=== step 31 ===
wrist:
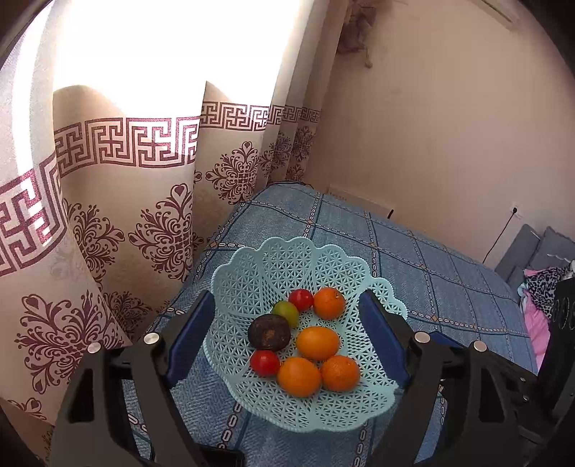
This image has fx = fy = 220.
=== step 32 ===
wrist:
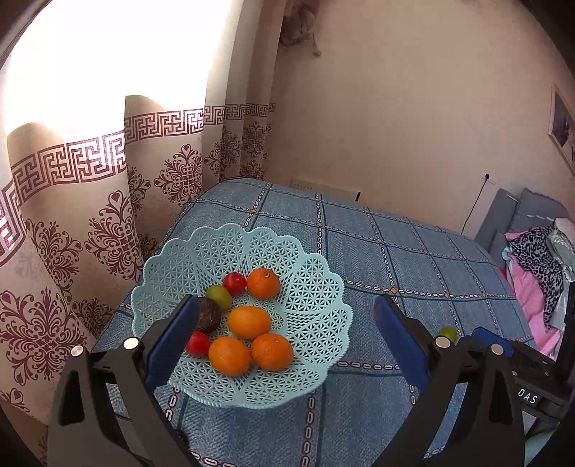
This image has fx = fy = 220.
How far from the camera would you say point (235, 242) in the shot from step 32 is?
It's about 287 millimeters away.

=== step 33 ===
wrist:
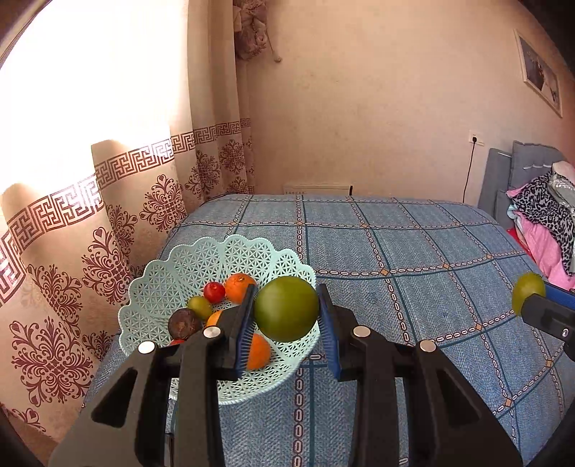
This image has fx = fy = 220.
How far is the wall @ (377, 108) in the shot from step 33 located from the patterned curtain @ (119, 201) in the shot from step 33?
1287 millimeters or so.

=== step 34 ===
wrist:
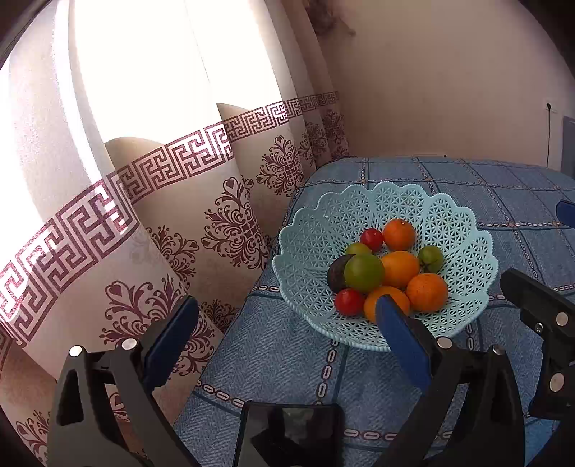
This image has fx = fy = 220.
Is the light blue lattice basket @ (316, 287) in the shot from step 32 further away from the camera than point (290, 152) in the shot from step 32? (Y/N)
N.

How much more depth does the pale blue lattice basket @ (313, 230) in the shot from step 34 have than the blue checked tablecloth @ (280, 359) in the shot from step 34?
Approximately 87 millimeters.

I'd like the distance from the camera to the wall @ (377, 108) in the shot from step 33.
About 1039 millimeters from the camera.

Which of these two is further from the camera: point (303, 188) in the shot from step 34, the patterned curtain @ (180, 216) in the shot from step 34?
Point (303, 188) in the shot from step 34 lies farther out.

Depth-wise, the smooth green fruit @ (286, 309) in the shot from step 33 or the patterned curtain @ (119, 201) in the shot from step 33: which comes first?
The smooth green fruit is nearer the lens.

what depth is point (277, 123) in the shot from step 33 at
1127 millimeters from the camera.

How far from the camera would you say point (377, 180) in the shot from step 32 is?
Around 1242 millimeters.

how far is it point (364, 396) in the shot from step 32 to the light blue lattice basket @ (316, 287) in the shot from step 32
144 millimeters or so.

